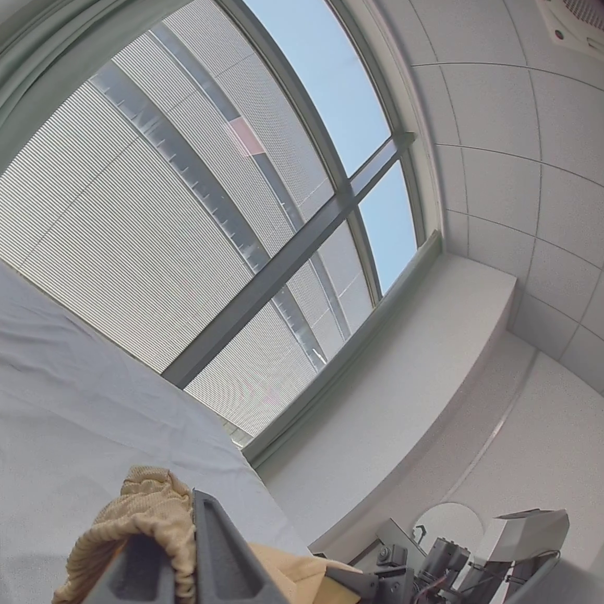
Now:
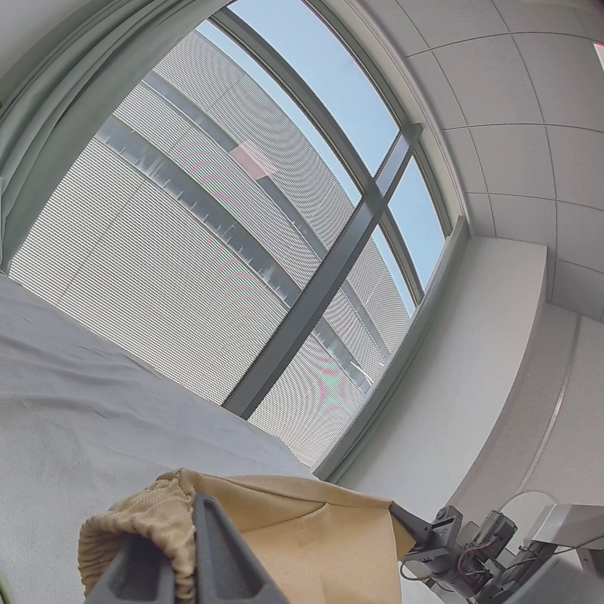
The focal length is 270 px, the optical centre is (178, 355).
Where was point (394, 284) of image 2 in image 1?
[355, 280]
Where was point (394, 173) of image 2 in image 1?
[371, 176]
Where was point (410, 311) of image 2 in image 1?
[366, 309]
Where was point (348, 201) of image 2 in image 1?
[318, 194]
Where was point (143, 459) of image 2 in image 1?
[42, 407]
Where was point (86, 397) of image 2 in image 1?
[8, 352]
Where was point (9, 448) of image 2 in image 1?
out of view
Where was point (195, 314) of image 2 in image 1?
[143, 283]
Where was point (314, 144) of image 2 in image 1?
[292, 133]
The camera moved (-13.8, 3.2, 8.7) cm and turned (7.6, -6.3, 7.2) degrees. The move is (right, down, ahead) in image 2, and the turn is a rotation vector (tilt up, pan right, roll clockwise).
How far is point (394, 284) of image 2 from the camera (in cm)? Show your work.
In image 1: (355, 280)
Lens distortion: too large to triangulate
Depth ≈ 161.9 cm
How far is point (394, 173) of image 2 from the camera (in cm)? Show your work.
In image 1: (371, 176)
Lens distortion: too large to triangulate
Depth ≈ 126.2 cm
